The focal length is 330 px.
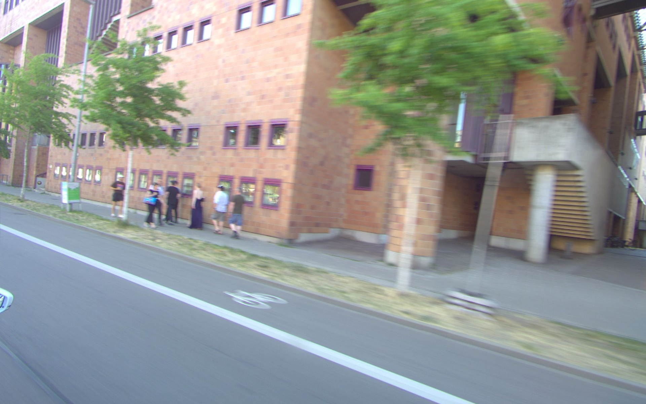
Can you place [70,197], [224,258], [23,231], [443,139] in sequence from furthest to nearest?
[70,197] > [23,231] > [224,258] > [443,139]

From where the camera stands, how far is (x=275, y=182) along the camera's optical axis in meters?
11.4

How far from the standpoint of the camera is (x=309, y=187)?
1181 centimetres

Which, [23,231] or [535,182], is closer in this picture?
[23,231]

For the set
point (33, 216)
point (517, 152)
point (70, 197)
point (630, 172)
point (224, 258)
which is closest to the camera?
point (224, 258)

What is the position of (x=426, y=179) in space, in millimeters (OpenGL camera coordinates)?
(2751, 809, -8949)

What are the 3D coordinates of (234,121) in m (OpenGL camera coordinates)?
(-3.44, 3.29, -12.69)

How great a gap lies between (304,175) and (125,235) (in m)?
5.90

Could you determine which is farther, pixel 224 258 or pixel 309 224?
pixel 309 224

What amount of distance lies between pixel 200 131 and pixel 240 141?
8.28 feet

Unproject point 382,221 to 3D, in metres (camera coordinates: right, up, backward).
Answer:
(2.28, -0.40, -13.10)

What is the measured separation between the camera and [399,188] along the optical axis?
927cm

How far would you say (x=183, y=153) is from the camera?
1441 cm

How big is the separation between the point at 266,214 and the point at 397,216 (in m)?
4.66

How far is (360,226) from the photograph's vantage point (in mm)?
13548

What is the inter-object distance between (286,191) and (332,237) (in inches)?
130

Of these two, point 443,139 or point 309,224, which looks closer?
point 443,139

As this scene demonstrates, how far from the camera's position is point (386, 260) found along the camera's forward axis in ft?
31.3

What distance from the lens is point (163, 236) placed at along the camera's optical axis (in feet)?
34.1

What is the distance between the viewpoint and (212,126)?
13375 millimetres

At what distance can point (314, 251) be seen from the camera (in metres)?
10.4

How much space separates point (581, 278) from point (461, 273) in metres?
4.18

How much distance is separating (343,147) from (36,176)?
79.8 feet
